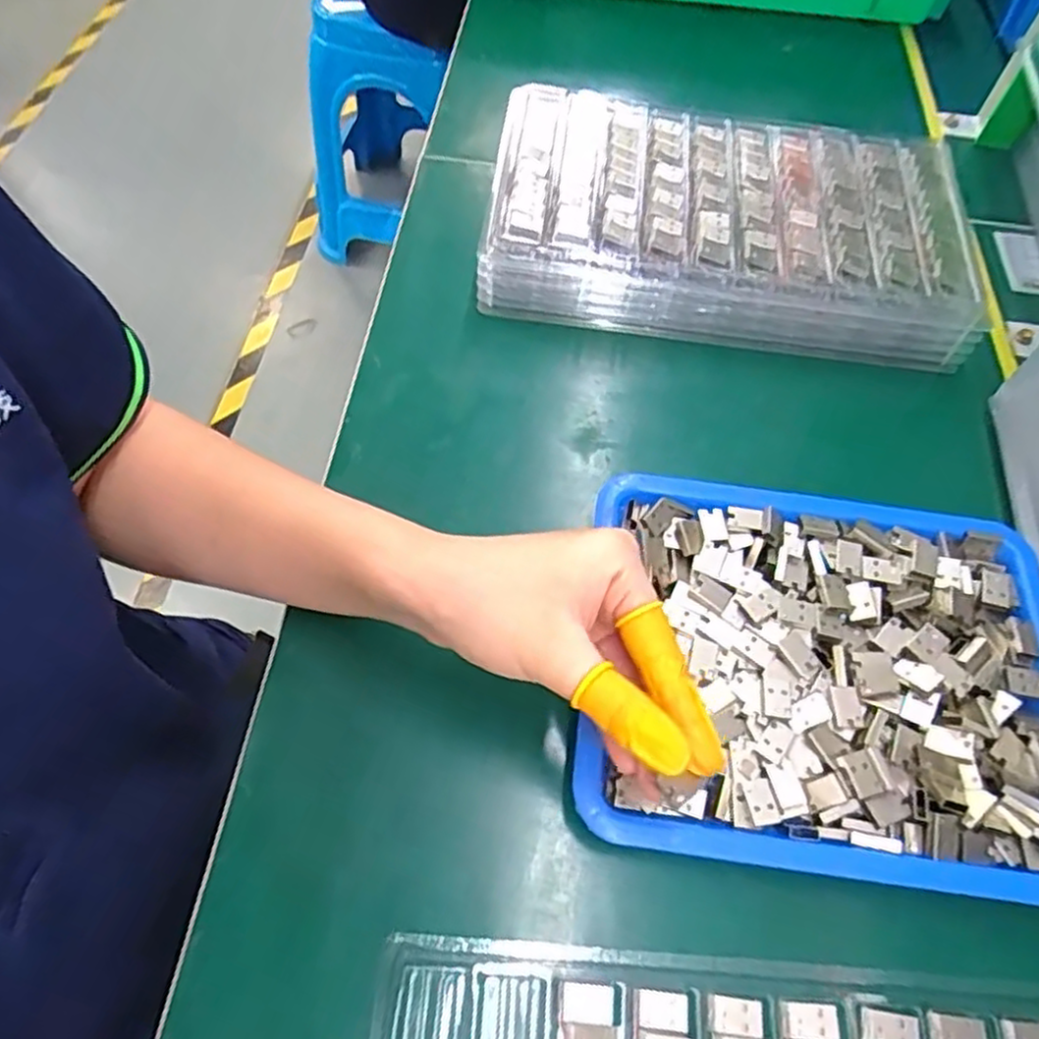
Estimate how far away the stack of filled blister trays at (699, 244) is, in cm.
47.0
